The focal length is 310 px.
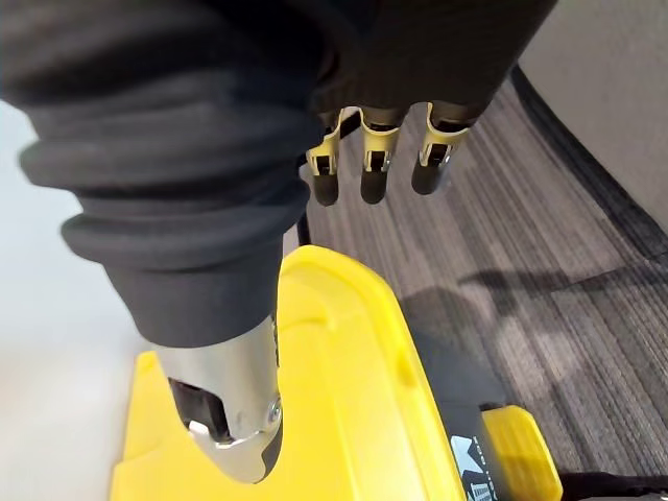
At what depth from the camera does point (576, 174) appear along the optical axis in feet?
1.738

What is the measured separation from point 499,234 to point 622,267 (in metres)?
0.172

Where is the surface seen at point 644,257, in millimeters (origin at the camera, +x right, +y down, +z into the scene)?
(447, -7, 437)

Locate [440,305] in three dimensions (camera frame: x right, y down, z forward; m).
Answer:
(0.205, 0.077, 0.564)

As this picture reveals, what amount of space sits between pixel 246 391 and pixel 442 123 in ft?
0.385

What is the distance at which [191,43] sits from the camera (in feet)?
0.124

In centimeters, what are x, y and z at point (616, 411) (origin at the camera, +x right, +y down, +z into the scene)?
(36.4, 18.8, 39.1)

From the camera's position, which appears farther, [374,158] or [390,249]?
[390,249]

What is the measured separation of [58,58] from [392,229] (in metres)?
0.677

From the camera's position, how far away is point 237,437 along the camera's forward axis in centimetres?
7.0

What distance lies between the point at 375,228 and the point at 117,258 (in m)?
0.686

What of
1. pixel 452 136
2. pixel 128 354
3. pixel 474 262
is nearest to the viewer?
pixel 452 136

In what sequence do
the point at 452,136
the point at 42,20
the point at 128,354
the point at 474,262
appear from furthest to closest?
the point at 474,262 → the point at 128,354 → the point at 452,136 → the point at 42,20

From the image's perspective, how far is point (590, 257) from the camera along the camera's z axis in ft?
1.554

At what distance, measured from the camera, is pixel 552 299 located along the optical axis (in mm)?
478

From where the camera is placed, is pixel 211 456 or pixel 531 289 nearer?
pixel 211 456

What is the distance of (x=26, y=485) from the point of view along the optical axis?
0.249m

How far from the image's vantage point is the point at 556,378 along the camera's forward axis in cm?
43.7

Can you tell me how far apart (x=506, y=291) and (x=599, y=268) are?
126 millimetres

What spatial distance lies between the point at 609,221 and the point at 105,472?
2.362 ft

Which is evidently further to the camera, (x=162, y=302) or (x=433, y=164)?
(x=433, y=164)

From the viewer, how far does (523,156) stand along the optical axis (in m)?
0.597

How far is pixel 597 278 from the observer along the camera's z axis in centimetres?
45.9
